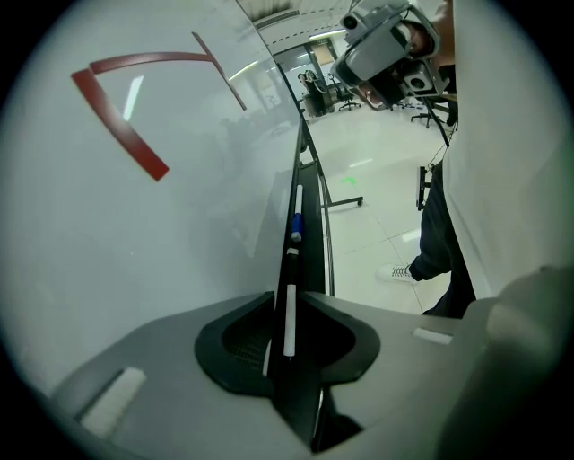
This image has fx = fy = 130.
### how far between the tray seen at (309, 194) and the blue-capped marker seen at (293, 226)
7.3 centimeters.

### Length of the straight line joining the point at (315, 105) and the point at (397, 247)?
424.2 centimeters.

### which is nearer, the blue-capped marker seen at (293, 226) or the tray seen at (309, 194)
The blue-capped marker.

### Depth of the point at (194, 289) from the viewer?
5.8 centimeters.

